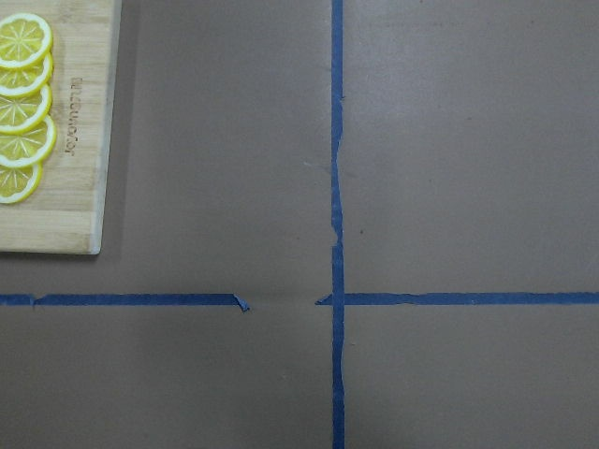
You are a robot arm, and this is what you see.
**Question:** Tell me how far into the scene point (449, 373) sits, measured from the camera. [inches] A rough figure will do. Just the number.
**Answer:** 14

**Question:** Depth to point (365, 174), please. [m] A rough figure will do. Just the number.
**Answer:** 0.38

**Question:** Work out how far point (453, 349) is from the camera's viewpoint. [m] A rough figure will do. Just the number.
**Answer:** 0.36

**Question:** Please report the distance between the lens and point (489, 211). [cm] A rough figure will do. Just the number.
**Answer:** 37

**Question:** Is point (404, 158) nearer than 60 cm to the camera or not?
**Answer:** Yes.

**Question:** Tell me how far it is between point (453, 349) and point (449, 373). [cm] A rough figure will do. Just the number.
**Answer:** 2

